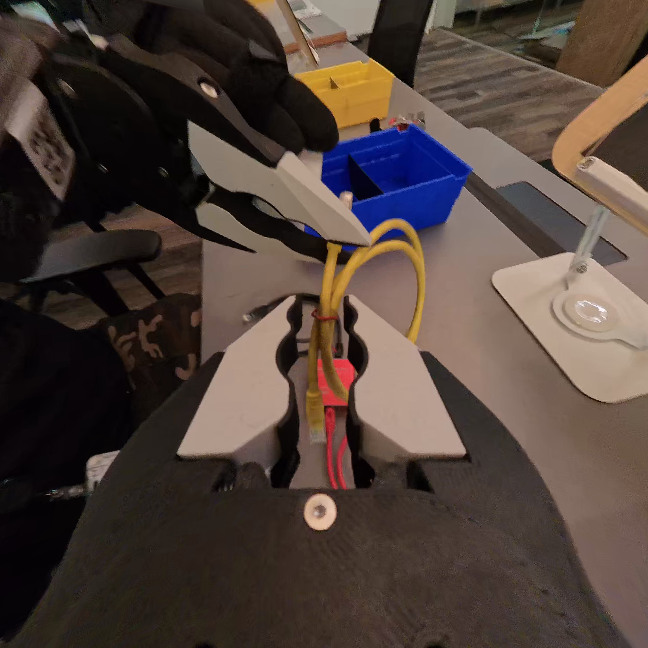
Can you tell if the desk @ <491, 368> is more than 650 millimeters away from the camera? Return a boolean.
false
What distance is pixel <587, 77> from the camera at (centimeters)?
234 centimeters
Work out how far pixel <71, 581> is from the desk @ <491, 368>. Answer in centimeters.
41 centimeters
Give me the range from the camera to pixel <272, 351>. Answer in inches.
4 inches
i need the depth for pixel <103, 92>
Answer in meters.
0.11 meters
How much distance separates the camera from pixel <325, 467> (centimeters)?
31 centimeters
